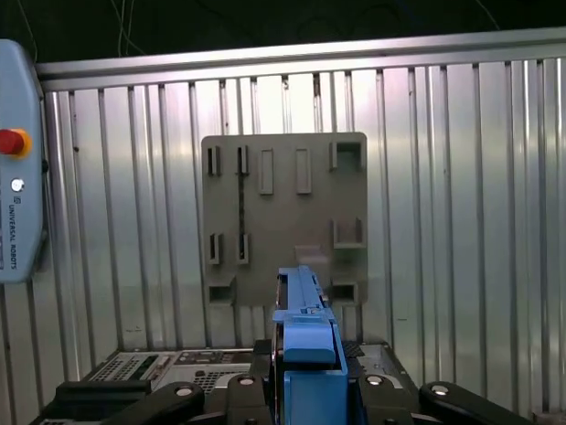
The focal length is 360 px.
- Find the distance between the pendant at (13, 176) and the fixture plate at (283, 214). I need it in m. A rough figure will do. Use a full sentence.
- The distance of the pendant at (13, 176) from the fixture plate at (283, 214) is about 0.33 metres.
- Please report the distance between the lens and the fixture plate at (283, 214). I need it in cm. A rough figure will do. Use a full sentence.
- The estimated depth of the fixture plate at (283, 214) from the camera is 46 centimetres.
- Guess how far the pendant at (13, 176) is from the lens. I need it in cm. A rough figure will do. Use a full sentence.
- The camera sees the pendant at (13, 176) at a depth of 43 centimetres.
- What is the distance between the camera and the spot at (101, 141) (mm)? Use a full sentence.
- Looking through the camera, the spot at (101, 141) is about 471 millimetres away.
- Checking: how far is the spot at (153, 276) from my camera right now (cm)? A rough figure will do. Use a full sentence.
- Measured from the camera, the spot at (153, 276) is 47 centimetres away.
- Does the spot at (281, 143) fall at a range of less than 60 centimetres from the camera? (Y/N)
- Y
